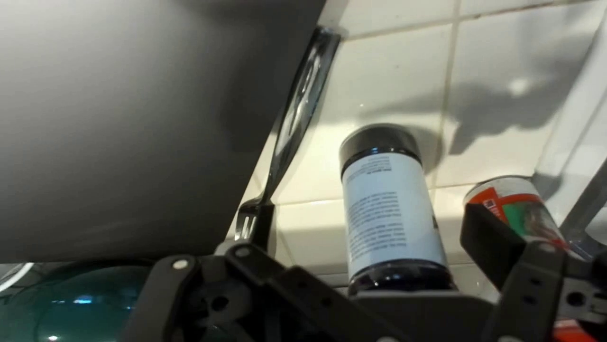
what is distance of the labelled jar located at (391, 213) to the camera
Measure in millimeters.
158 mm
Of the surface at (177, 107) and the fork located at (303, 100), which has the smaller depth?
The surface at (177, 107)
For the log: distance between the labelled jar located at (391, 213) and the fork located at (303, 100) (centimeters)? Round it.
7 cm
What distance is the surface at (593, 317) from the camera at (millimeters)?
112 mm
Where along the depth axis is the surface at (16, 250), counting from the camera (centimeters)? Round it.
20 cm
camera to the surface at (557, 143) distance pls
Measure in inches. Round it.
8 in
